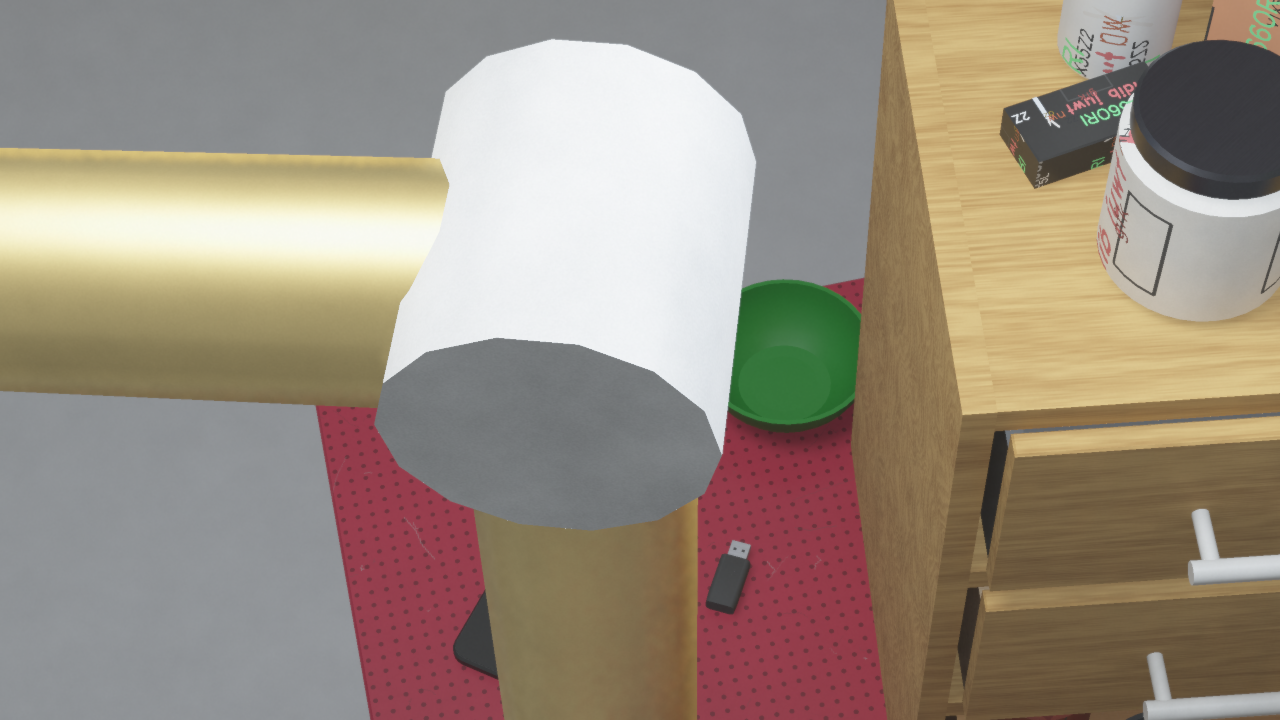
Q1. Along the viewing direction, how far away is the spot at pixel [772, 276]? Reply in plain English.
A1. Approximately 7.9 ft.

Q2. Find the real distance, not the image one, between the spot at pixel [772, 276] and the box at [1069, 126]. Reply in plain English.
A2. ~4.4 ft

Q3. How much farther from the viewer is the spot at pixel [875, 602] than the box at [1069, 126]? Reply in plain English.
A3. Roughly 1.1 ft farther from the camera.

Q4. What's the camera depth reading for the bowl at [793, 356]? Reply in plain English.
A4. The camera is 5.0 ft from the bowl at [793, 356].

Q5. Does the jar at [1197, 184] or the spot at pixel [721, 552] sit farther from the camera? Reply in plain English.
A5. It's the spot at pixel [721, 552].

